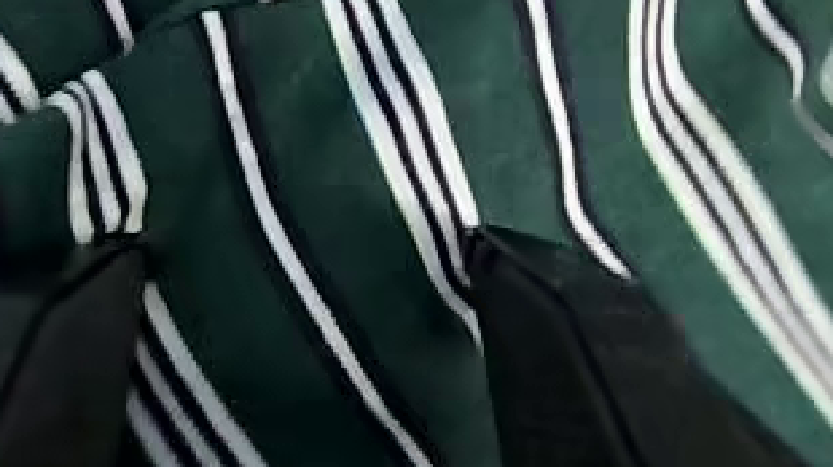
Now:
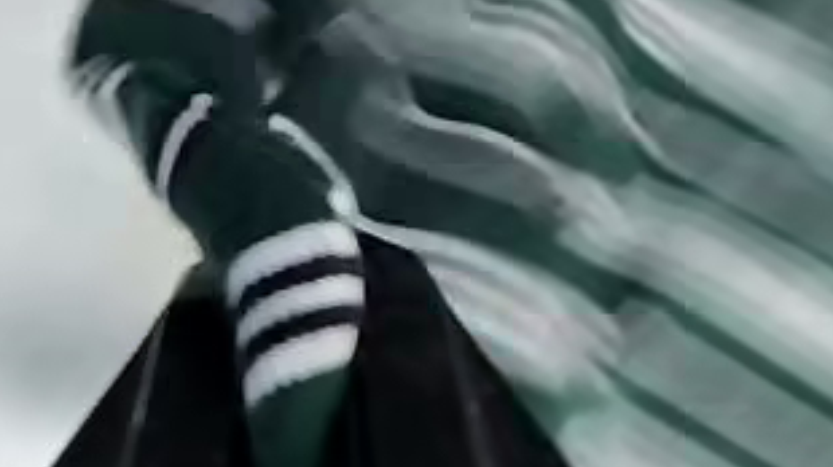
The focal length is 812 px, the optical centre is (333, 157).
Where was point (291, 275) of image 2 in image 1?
moved
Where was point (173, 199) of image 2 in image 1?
on the gripper
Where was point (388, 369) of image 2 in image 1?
on the gripper
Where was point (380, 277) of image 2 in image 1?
on the gripper
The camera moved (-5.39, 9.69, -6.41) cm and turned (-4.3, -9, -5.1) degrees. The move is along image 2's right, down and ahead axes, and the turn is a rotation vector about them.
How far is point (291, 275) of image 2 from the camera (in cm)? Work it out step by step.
Match in image 1: it moved, so can't triangulate
Depth by eye ≈ 6.9 cm
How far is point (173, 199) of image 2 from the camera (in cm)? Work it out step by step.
Match in image 1: it moves with the camera, so can't triangulate
Depth by eye ≈ 8.1 cm
